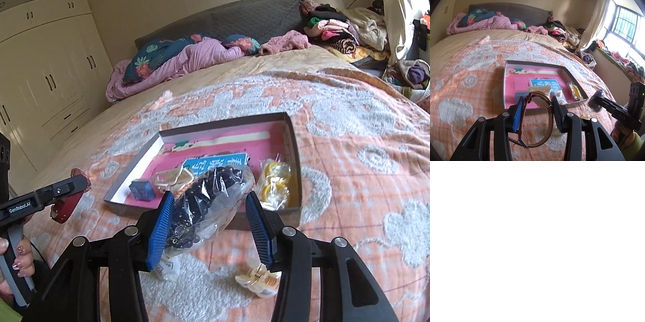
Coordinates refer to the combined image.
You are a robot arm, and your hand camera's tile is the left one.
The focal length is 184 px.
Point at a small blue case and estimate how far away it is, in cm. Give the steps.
Location: (141, 190)
Endpoints: (136, 178), (146, 201)
Span in the image = √((146 - 136)² + (201 - 178)²) = 25 px
True span ≈ 4.1 cm
Distance from the camera = focal length × true span / span in the image = 184 × 4.1 / 25 = 30.2 cm
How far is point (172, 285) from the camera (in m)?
0.169
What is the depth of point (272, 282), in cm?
13.3
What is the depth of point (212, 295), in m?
0.151
